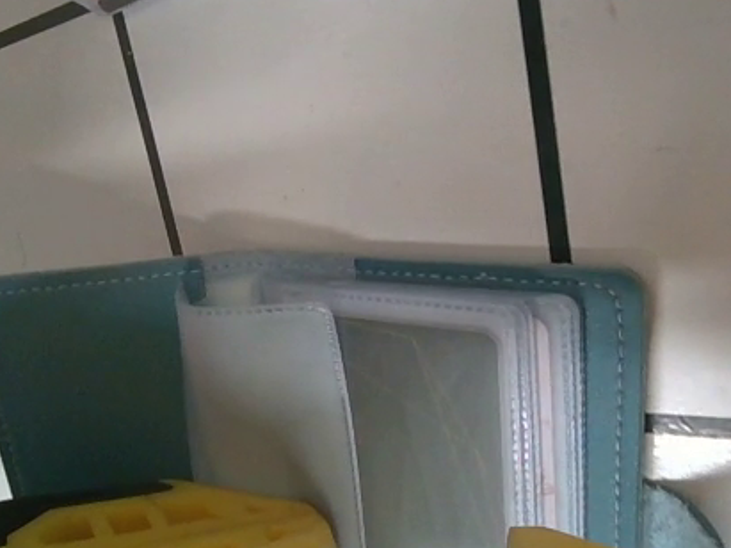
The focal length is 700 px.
Of point x=666, y=335 and the grey credit card at x=431, y=479, which has the smaller depth? Reply in plain English.
Point x=666, y=335 is closer.

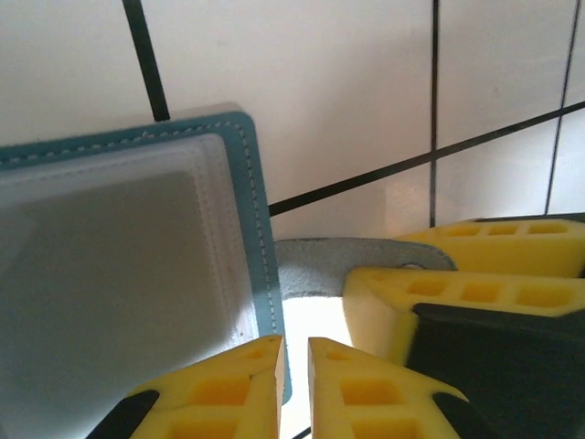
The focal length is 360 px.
Of the card holder at x=258, y=238 and point x=391, y=176, which has the smaller depth? Reply in plain English.
The card holder at x=258, y=238 is closer.

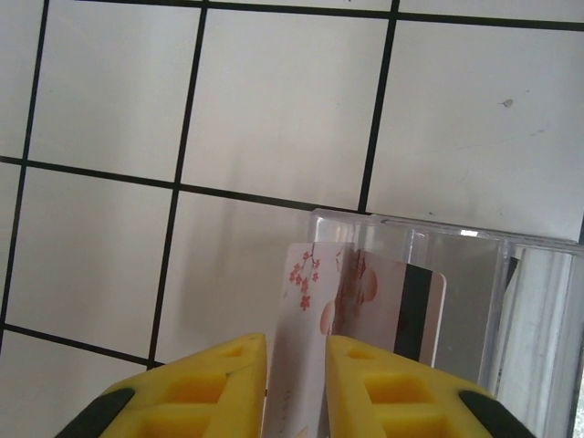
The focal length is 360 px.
Of point x=523, y=151 and point x=32, y=401, which has the smaller depth? Reply in plain English.
Point x=523, y=151 is closer.

